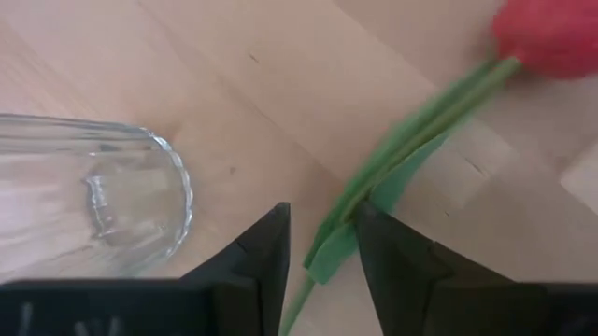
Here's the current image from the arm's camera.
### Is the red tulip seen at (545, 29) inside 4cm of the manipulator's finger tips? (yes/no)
no

